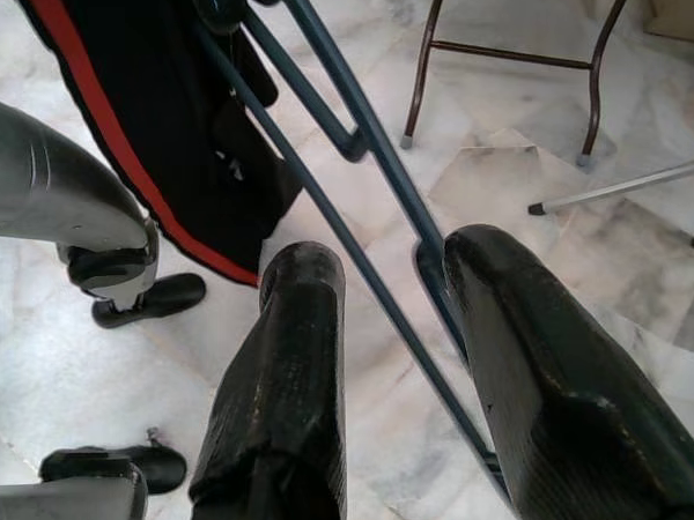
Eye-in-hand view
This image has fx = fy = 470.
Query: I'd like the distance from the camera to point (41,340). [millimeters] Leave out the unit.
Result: 801
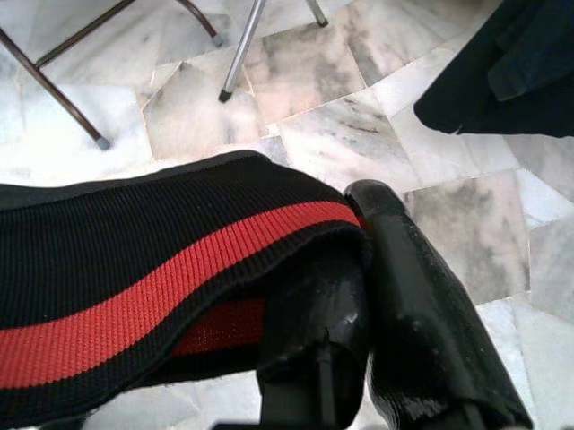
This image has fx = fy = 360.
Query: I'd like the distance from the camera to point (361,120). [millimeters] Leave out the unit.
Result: 1030
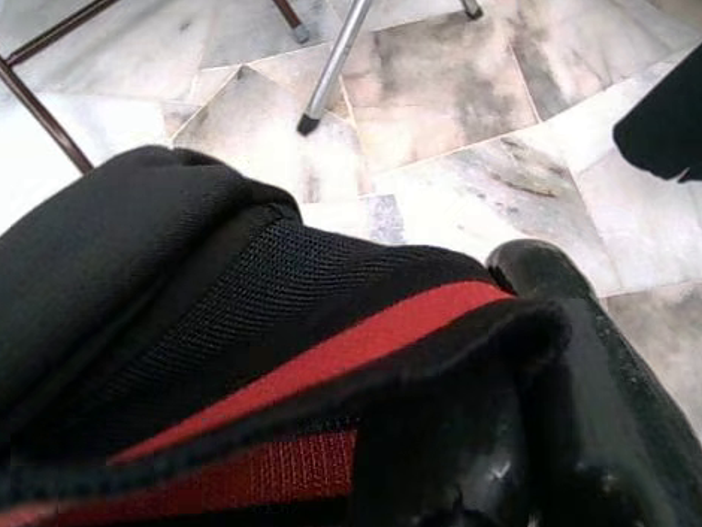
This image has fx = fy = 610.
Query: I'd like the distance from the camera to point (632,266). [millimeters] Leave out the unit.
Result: 955
